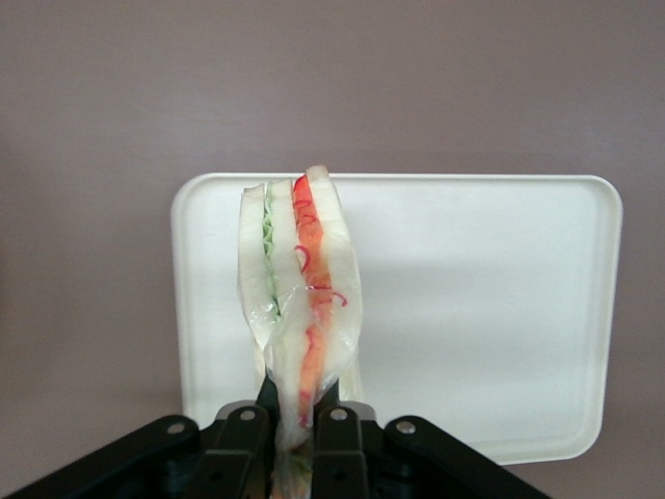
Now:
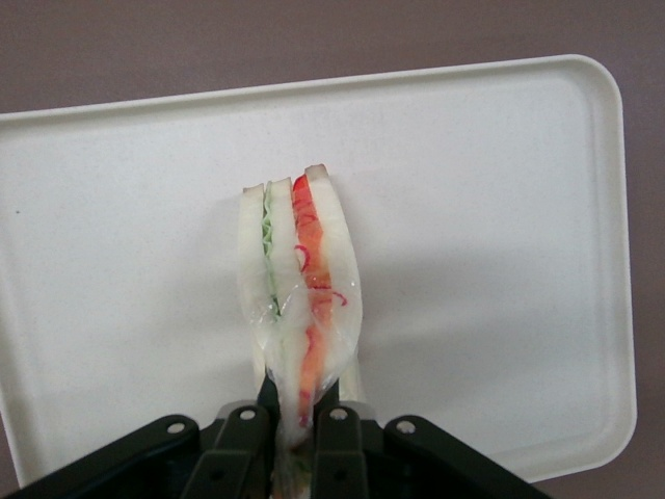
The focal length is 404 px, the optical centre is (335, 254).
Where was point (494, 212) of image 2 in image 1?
[526, 273]
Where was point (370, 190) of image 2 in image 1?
[445, 249]
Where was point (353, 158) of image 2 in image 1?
[438, 226]
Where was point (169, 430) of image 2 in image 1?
on the gripper
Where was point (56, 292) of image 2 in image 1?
[229, 290]
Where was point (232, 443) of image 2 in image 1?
on the gripper
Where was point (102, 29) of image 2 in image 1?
[288, 121]
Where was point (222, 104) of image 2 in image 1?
[358, 179]
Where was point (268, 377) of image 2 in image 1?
on the gripper
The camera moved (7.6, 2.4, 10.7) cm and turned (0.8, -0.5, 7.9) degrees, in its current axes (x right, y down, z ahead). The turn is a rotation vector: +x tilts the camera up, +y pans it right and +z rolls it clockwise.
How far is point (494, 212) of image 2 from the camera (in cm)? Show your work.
Same point in image 1: (526, 273)
Lens distortion: small
Without the rotation = (526, 273) rotated by (-0.8, 0.5, -7.9) degrees = (532, 252)
Parallax in y = 252 - 212 = 40 px
Pixels from centre = 252 - 254 = -2 px
Depth = (focal length × move down - pixels from centre × move ahead) / parallax = (404 × 2.4 - (-2) × 10.7) / 40 = (969.6 - (-21.4)) / 40 = 991 / 40 = 24.8 cm
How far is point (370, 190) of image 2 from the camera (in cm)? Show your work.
Same point in image 1: (445, 249)
Lens distortion: small
Without the rotation = (445, 249) rotated by (-0.8, 0.5, -7.9) degrees = (447, 239)
Parallax in x = 447 - 370 = 77 px
Pixels from centre = 447 - 335 = 112 px
Depth = (focal length × move right - pixels from centre × move ahead) / parallax = (404 × 7.6 - 112 × 10.7) / 77 = (3070.4 - 1198.4) / 77 = 1872 / 77 = 24.3 cm
